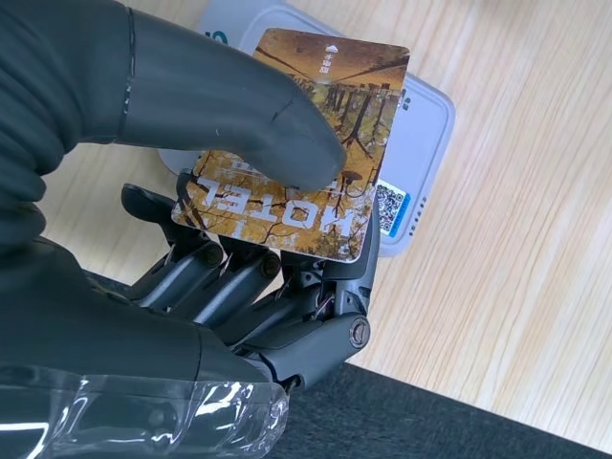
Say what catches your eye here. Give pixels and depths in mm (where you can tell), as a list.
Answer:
- card [358, 88]
- reader [426, 134]: 199 mm

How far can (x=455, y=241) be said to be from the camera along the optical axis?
0.237 meters

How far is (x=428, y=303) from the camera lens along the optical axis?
0.773 ft

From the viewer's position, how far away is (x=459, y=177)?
0.234 m

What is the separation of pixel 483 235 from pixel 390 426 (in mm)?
980

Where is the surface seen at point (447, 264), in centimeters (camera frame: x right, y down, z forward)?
(8.3, 2.1, 23.7)

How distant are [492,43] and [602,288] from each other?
0.593ft

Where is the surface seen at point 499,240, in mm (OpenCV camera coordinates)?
(119, 7, 245)

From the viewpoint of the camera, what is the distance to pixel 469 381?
0.812 ft

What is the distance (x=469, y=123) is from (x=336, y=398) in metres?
0.913

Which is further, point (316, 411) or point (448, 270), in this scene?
point (316, 411)

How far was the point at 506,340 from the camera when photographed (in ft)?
0.827

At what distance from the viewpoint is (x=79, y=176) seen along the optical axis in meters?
0.191

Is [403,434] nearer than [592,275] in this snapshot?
No

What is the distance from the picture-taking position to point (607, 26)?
0.252m

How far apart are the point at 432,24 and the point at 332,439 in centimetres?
101.9

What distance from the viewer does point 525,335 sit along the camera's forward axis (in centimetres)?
25.6
